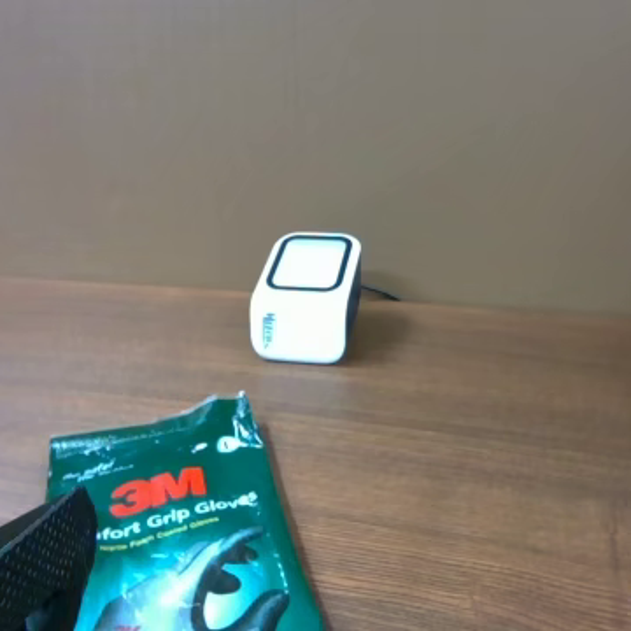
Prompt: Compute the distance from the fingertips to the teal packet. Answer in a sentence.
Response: The teal packet is located 0.236 meters from the end effector's fingertips.

